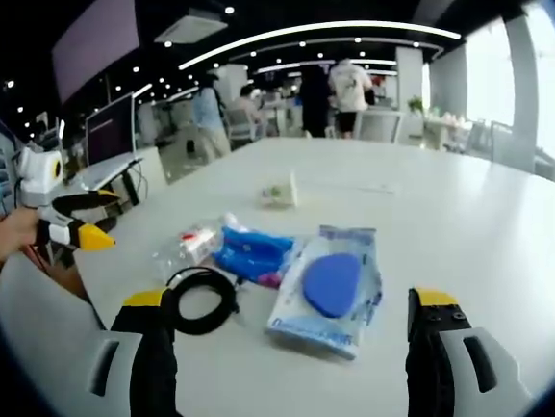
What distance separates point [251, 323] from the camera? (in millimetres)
222

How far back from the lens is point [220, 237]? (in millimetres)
383

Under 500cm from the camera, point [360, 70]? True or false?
true

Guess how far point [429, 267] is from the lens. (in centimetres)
24.3

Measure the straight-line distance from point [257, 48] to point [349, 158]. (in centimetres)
543.3

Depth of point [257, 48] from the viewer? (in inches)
166.2

